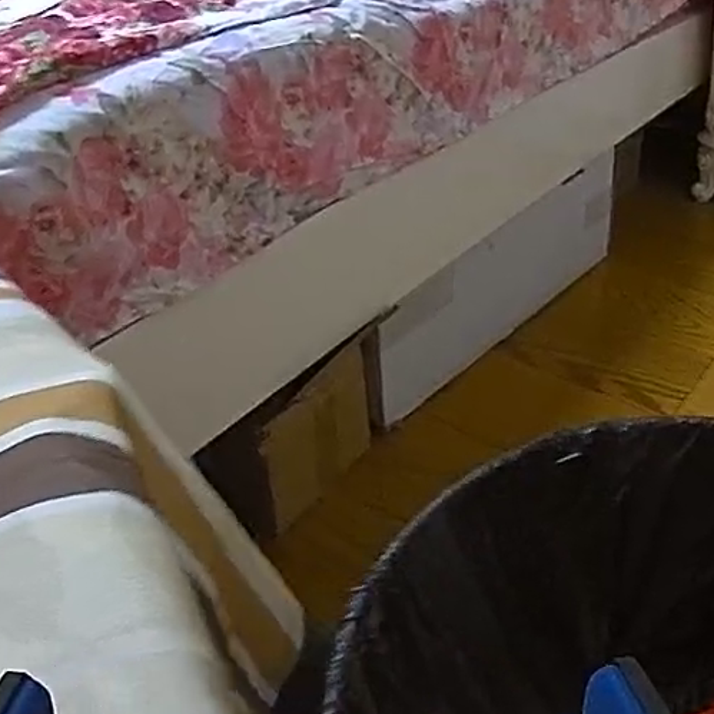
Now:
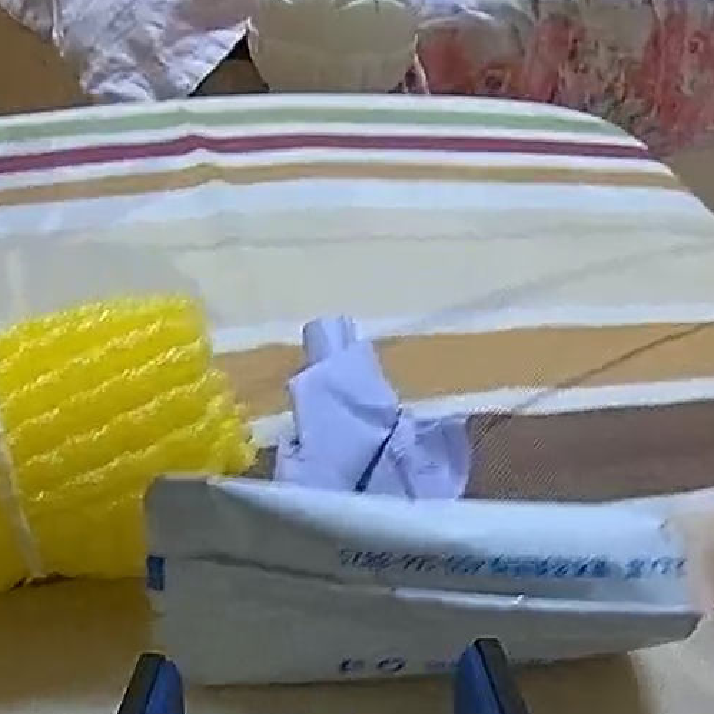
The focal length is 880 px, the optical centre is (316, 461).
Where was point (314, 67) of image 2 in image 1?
out of view
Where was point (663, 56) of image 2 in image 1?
[251, 123]
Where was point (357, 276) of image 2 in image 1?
out of view
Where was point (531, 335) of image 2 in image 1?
out of view
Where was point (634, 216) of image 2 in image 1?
out of view
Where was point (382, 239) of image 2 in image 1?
out of view
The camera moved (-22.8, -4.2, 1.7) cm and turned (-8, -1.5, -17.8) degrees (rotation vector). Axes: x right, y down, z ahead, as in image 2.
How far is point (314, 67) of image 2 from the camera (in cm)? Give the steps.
Match in image 1: out of view, so can't triangulate
Estimated depth ≈ 41.8 cm
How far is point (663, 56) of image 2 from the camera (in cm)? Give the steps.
Match in image 1: (251, 123)
Lens distortion: too large to triangulate
Estimated depth ≈ 65.1 cm
